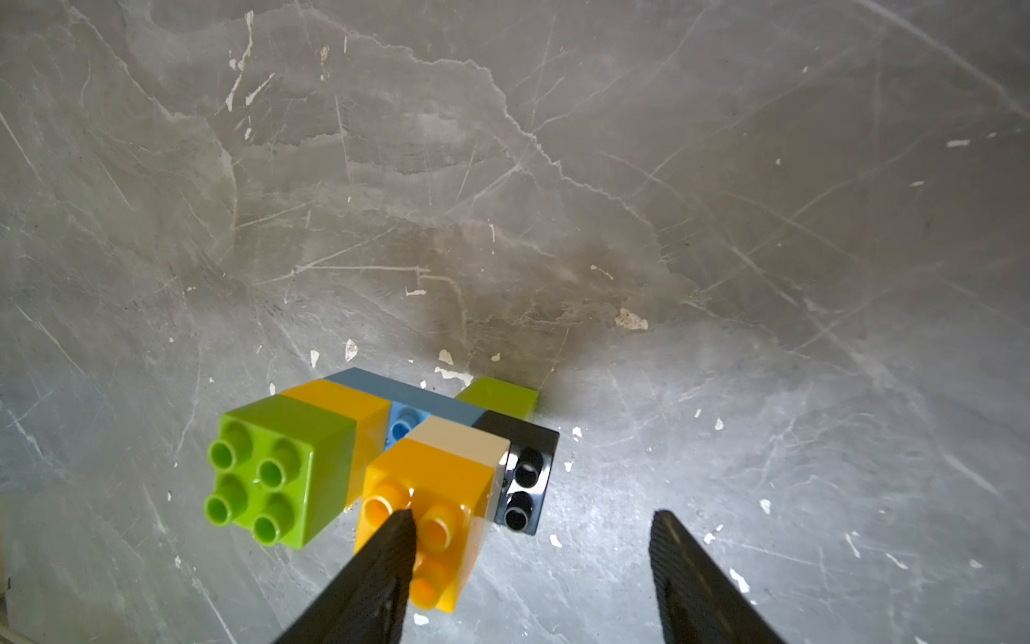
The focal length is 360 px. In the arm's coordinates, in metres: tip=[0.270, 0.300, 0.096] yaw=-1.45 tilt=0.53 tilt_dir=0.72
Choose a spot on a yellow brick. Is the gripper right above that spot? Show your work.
Yellow brick: pixel (441, 480)
Going straight down, the gripper lands at: (587, 426)
Error right in the image: about -0.024 m
Error up in the image: about 0.011 m, ignoring height (the point only appears below the landing spot because of the viewpoint)
Image right, in the arm's axes = (cos(yaw), sin(yaw)) = (cos(-1.45), sin(-1.45)) = (0.121, -0.993)
Image up, in the arm's axes = (-sin(yaw), cos(yaw)) = (0.993, 0.121)
Move = error right * image right + error up * image up = -0.024 * (0.121, -0.993) + 0.011 * (0.993, 0.121) = (0.008, 0.025) m
Goal = tip + move = (0.270, 0.300) + (0.008, 0.025) = (0.278, 0.325) m
Distance to move = sqrt(0.008^2 + 0.025^2) = 0.026 m
Lined up (within 0.02 m)? 0.026 >= 0.02, so no
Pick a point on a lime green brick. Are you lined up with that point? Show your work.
Lime green brick: pixel (267, 473)
Going straight down, the gripper lands at: (587, 426)
Error right in the image: about -0.076 m
Error up in the image: about 0.009 m, ignoring height (the point only appears below the landing spot because of the viewpoint)
Image right, in the arm's axes = (cos(yaw), sin(yaw)) = (cos(-1.45), sin(-1.45)) = (0.121, -0.993)
Image up, in the arm's axes = (-sin(yaw), cos(yaw)) = (0.993, 0.121)
Move = error right * image right + error up * image up = -0.076 * (0.121, -0.993) + 0.009 * (0.993, 0.121) = (0.000, 0.077) m
Goal = tip + move = (0.270, 0.300) + (0.000, 0.077) = (0.270, 0.377) m
Distance to move = sqrt(0.000^2 + 0.077^2) = 0.077 m
Lined up (within 0.02 m)? 0.077 >= 0.02, so no
